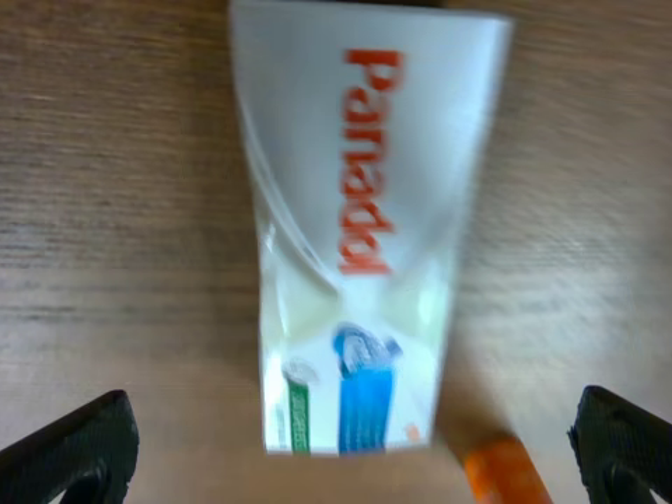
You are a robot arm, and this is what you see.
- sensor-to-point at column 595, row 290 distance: 15.4 cm.
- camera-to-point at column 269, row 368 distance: 12.5 cm.
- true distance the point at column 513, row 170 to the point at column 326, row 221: 6.4 cm.
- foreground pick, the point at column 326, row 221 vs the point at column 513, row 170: The point at column 326, row 221.
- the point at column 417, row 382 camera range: 12.6 cm.
